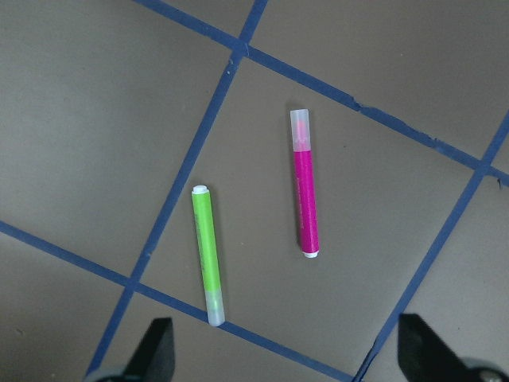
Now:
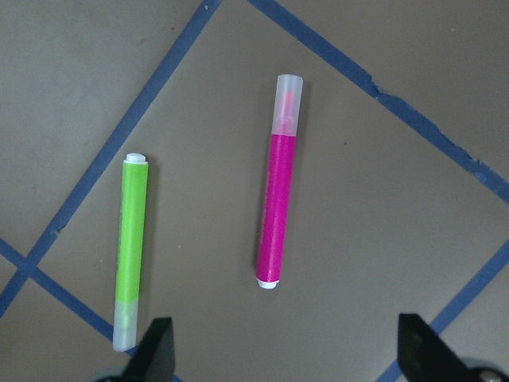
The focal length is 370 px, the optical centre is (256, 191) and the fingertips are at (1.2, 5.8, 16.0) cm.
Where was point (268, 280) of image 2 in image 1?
[312, 251]
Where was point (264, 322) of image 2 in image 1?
[313, 281]
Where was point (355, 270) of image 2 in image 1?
[368, 231]
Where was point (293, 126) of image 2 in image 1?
[308, 143]
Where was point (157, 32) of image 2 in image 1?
[196, 96]
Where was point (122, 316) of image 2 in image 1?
[213, 301]
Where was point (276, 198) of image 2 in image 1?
[306, 194]
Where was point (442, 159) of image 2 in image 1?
[411, 143]
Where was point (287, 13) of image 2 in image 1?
[286, 65]
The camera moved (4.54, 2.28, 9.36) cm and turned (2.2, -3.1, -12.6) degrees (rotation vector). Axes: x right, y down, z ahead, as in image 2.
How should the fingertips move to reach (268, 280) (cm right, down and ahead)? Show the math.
Match in image 1: (312, 251)
Lens distortion: small
Without the rotation = (312, 251) rotated by (-2.2, 3.1, 12.6) degrees = (317, 279)
Parallax in x = 317 - 268 = 49 px
Pixels from centre = 317 - 256 = 61 px
Depth = (focal length × move right - pixels from centre × move ahead) / parallax = (370 × 4.54 - 61 × 9.36) / 49 = (1679.8 - 570.96) / 49 = 1108.84 / 49 = 22.6 cm
Right of the camera = (x - centre x) × depth / focal length = (268 - 256) × 22.6 / 370 = 0.7 cm
Down from the camera = (y - centre y) × depth / focal length = (280 - 191) × 22.6 / 370 = 5.4 cm
Offset = (right, down, depth) - fingertips = (0.7, 5.4, 22.6) - (1.2, 5.8, 16.0) = (-0.5, -0.4, 6.6) cm
Between the fingers? no
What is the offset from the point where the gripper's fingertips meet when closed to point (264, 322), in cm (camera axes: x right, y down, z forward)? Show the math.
Match in image 1: (313, 281)
Lens distortion: small
Without the rotation = (313, 281) rotated by (-2.2, 3.1, 12.6) degrees = (311, 310)
Parallax in x = 311 - 264 = 47 px
Pixels from centre = 311 - 256 = 55 px
Depth = (focal length × move right - pixels from centre × move ahead) / parallax = (370 × 4.54 - 55 × 9.36) / 47 = (1679.8 - 514.8) / 47 = 1165 / 47 = 24.8 cm
Right of the camera = (x - centre x) × depth / focal length = (264 - 256) × 24.8 / 370 = 0.5 cm
Down from the camera = (y - centre y) × depth / focal length = (322 - 191) × 24.8 / 370 = 8.8 cm
Offset = (right, down, depth) - fingertips = (0.5, 8.8, 24.8) - (1.2, 5.8, 16.0) = (-0.7, 3.0, 8.8) cm
Between the fingers? no
